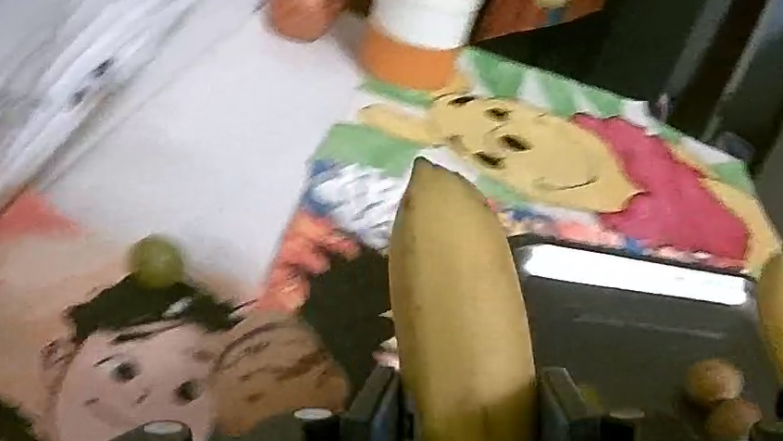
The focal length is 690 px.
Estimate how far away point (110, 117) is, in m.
0.380
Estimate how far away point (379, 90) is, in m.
0.547
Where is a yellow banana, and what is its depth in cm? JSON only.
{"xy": [459, 313], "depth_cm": 14.7}
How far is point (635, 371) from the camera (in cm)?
35.7
